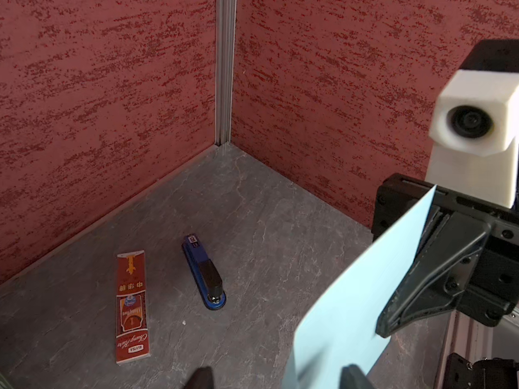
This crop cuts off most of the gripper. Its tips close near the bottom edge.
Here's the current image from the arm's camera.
Input: Tell me which way, left or right, the TCP should go for the red packet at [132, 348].
Output: left
Input: What's the depth of the red packet in this frame?
Output: 447 mm
Input: In image terms, is the paper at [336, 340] left of the end effector?
Output: no
